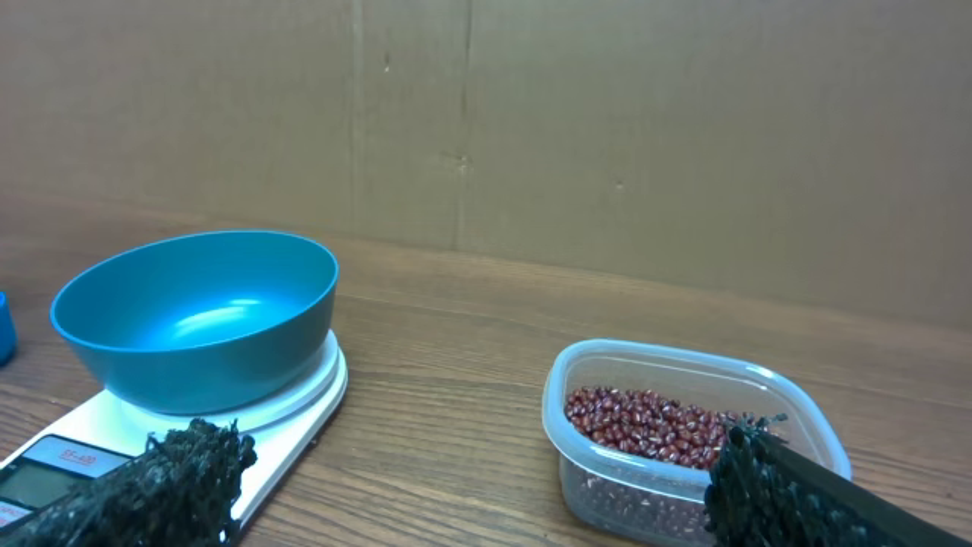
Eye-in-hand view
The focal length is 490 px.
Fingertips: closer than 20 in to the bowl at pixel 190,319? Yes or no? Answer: yes
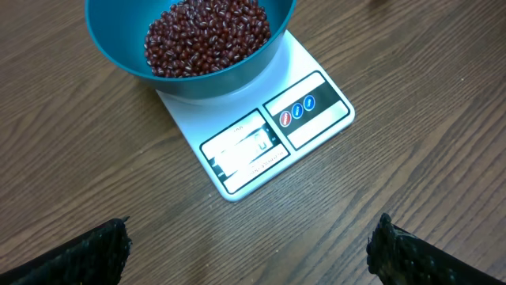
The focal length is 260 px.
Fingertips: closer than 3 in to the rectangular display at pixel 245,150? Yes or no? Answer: no
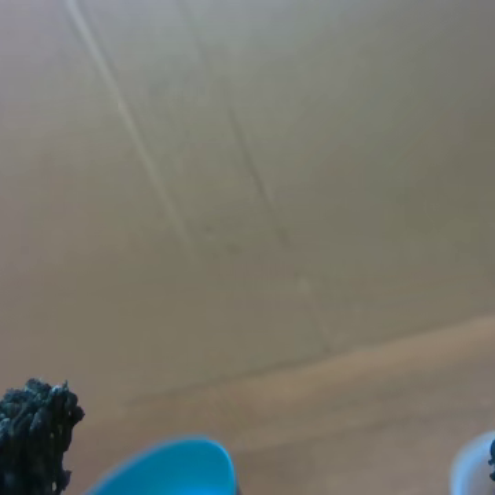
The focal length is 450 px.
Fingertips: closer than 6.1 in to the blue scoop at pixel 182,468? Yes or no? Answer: no
